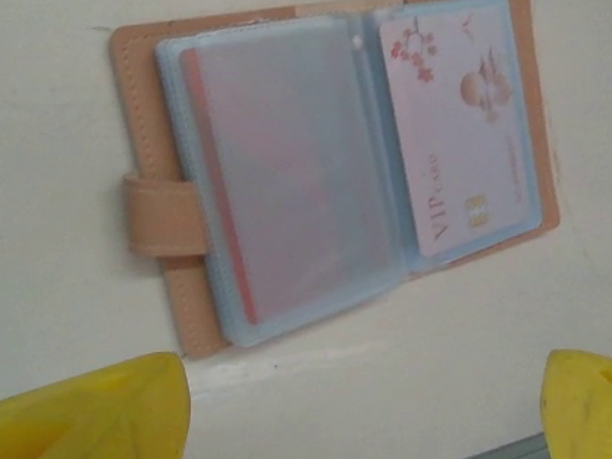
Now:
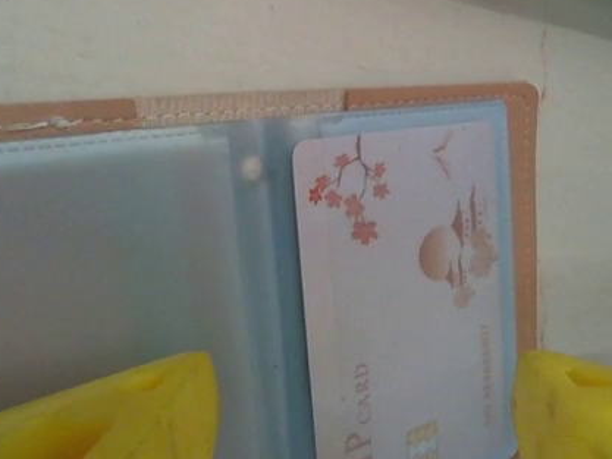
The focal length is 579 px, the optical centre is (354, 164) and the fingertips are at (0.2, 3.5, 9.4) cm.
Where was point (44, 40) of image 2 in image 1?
out of view
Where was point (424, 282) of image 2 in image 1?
[465, 107]
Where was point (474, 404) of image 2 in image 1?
[508, 186]
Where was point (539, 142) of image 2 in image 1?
[534, 19]
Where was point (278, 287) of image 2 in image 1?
[380, 107]
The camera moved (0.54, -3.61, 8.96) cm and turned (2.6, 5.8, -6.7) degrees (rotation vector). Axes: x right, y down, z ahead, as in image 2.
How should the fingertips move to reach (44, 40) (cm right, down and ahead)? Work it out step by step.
Same point in image 1: out of view, so can't triangulate
Depth ≈ 9.8 cm
Right of the camera = (x - centre x) · depth / focal length = (44 - 354) · 9.8 / 579 = -5.2 cm
Down from the camera = (y - centre y) · depth / focal length = (40 - 164) · 9.8 / 579 = -2.1 cm
From the fingertips = (right, down, depth) - fingertips = (-5.2, -2.1, 9.8) - (0.2, 3.5, 9.4) = (-5.4, -5.6, 0.4) cm
Between the fingers? no
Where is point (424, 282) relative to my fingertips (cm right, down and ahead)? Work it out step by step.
Same point in image 1: (465, 107)
Lens distortion: small
With the camera's turn undone = (465, 107) rotated by (-2.6, -5.8, 6.7) degrees = (409, 144)
Parallax in y = 144 - 282 = -138 px
Pixels from centre = 144 - 164 = -20 px
Depth = (focal length · move down - pixels from centre · move ahead) / parallax = (579 · (-3.61) - (-20) · 8.96) / (-138) = (-2090.19 - (-179.2)) / (-138) = -1910.99 / (-138) = 13.8 cm
Right of the camera = (x - centre x) · depth / focal length = (424 - 354) · 13.8 / 579 = 1.7 cm
Down from the camera = (y - centre y) · depth / focal length = (282 - 164) · 13.8 / 579 = 2.8 cm
From the fingertips = (right, down, depth) - fingertips = (1.7, 2.8, 13.8) - (0.2, 3.5, 9.4) = (1.5, -0.7, 4.4) cm
Between the fingers? no
